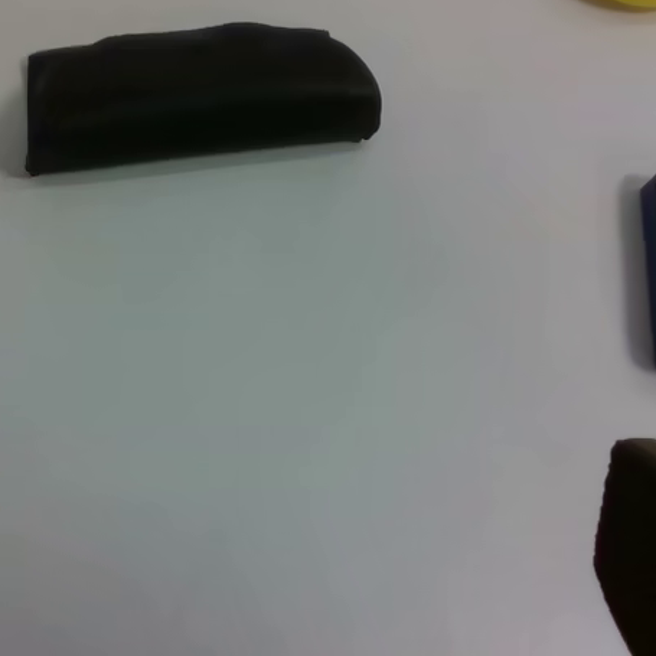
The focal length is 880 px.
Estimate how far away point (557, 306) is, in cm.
44.4
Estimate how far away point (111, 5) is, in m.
0.474
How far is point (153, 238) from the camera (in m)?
0.426
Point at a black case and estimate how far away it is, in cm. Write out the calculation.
Pixel: (232, 87)
Endpoints: (27, 110), (372, 75)
Apparent size = sqrt((372 - 27)^2 + (110 - 75)^2) = 347 px
Real size: about 16.8 cm
Depth = focal length * real size / apparent size = 880 * 16.8 / 347 = 42.6 cm
